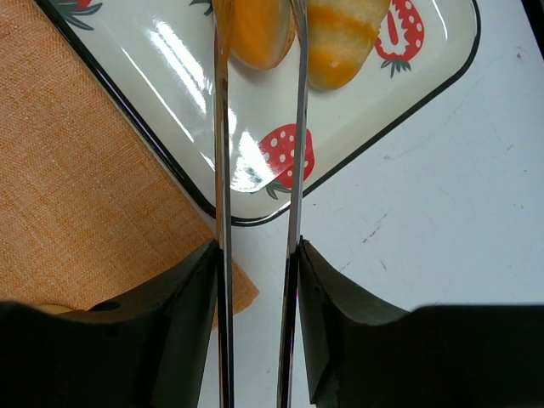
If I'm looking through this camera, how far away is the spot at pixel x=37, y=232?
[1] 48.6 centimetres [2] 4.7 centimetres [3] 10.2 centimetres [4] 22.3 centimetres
[4]
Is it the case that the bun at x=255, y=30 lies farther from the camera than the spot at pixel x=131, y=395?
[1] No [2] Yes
[2]
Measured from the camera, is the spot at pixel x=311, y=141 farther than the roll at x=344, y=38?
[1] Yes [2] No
[1]
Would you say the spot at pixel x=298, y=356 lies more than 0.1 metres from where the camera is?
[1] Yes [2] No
[1]
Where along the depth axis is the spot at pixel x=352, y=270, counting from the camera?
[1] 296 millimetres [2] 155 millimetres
[1]
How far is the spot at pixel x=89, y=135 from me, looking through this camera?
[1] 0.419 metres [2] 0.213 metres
[2]
